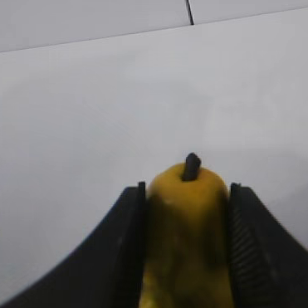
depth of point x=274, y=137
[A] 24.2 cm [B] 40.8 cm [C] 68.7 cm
A
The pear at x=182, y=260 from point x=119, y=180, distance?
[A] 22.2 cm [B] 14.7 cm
B
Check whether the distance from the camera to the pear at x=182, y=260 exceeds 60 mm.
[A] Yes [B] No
A
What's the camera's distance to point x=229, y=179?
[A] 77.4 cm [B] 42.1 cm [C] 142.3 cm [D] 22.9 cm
D
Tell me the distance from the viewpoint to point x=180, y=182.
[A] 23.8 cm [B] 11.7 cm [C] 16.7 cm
B
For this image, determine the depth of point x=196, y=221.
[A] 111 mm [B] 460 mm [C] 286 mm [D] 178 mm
A
